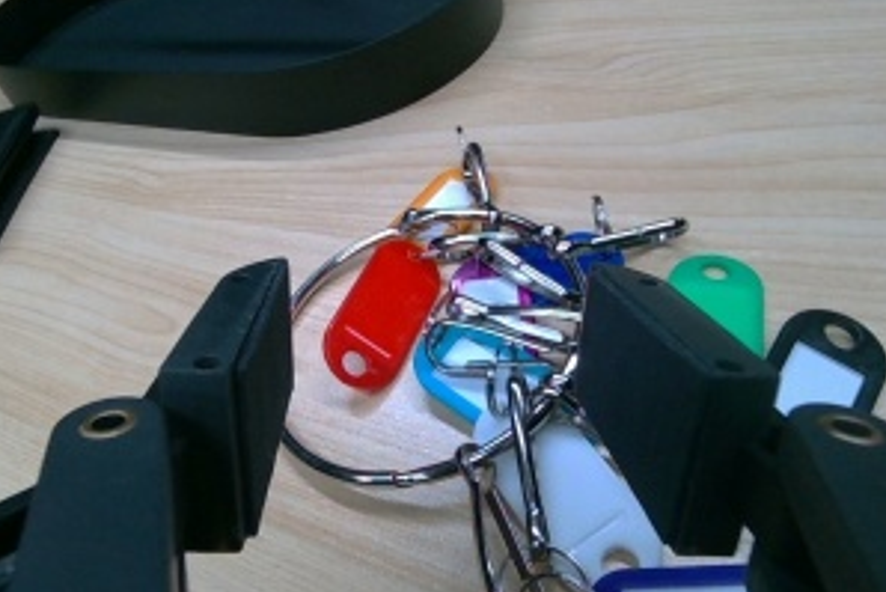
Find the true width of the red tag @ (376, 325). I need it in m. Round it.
It measures about 0.02 m.
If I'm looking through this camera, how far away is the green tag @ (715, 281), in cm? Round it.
Depth: 16 cm.
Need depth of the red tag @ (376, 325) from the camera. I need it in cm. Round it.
The depth is 17 cm.
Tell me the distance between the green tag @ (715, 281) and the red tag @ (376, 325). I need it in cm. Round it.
About 9 cm apart.
